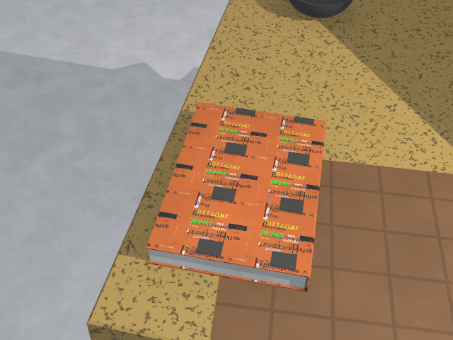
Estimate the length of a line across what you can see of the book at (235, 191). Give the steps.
True span ≈ 12.7 cm
Endpoints: (170, 180), (317, 206)
Span in the image = √((317 − 170)² + (206 − 180)²) = 149 px
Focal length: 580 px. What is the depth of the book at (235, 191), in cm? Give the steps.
Distance = focal length × true span ÷ span in the image = 580 × 12.7 ÷ 149 = 49.4 cm
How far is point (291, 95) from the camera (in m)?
0.623
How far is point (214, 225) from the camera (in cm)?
46.5
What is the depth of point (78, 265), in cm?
123.9
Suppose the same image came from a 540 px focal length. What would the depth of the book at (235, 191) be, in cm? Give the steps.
Distance = focal length × true span ÷ span in the image = 540 × 12.7 ÷ 149 = 46.0 cm
